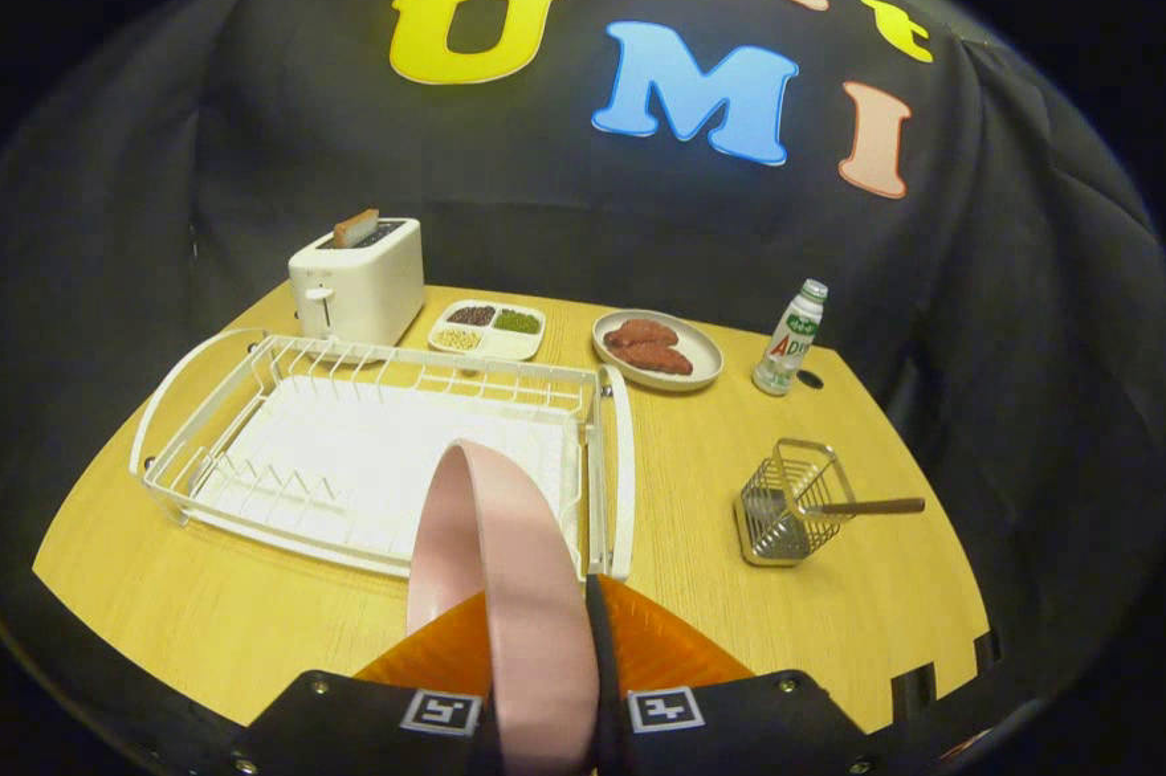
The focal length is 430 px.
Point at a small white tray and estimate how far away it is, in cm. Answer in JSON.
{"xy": [504, 344], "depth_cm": 59.6}
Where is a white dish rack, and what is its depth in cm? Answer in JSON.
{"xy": [298, 461], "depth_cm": 37.5}
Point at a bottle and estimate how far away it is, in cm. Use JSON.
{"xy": [798, 325], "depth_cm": 53.5}
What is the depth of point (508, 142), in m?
0.619
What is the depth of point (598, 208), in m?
0.708
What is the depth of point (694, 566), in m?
0.342
